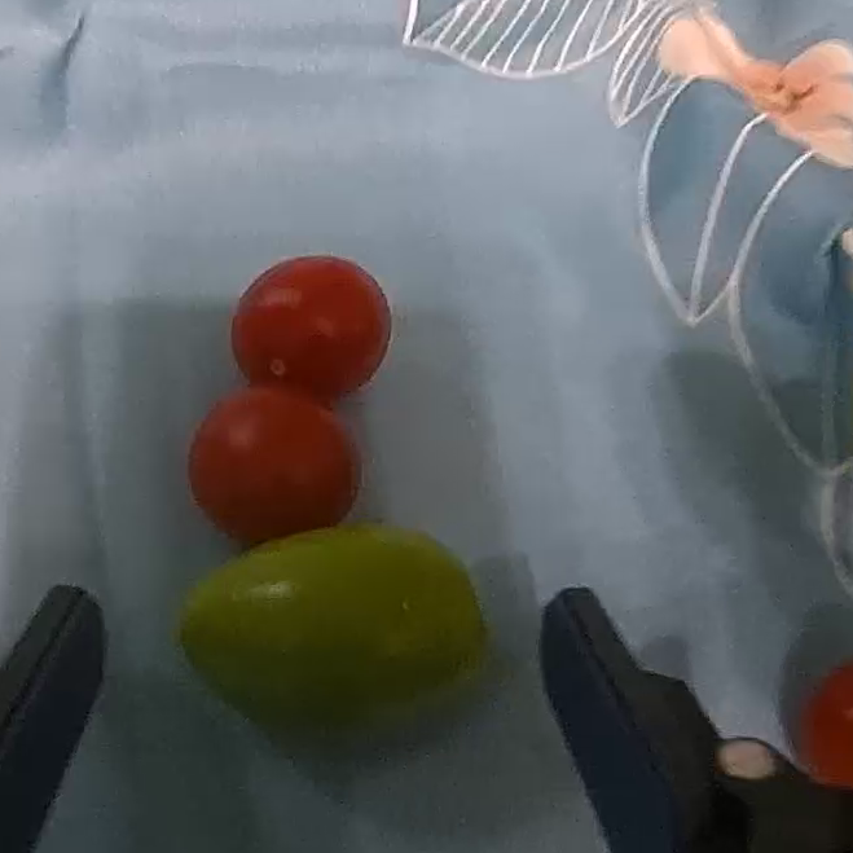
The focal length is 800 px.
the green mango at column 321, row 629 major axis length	4.2 cm
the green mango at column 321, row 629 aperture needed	2.9 cm
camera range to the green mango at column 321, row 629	10.5 cm
